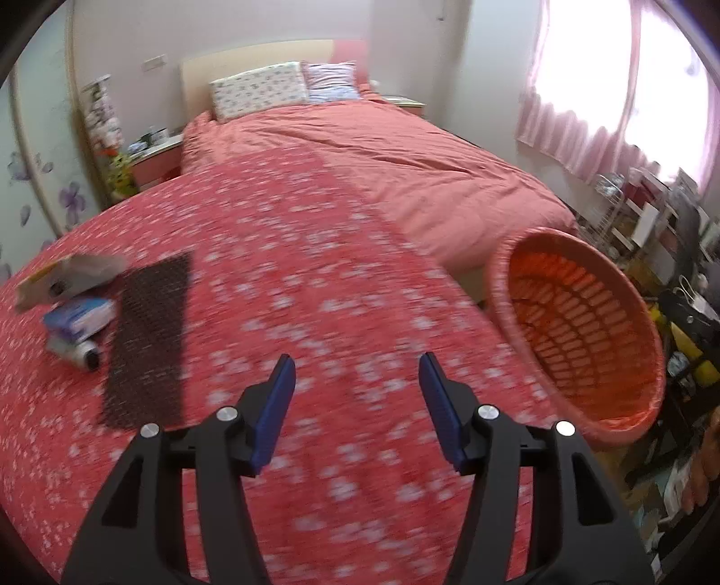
what depth is the spot at pixel 250,251 at
0.221 m
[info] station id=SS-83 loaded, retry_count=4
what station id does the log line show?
the station id is SS-83.
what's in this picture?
a bedroom seen past a two-part black gripper, with a red flowered cloth on a surface in front, a few small items and a dark strip on it, an orange basket to the right, and a bed with pinkish-red bedding behind.
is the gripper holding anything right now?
no, nothing
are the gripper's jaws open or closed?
they're open
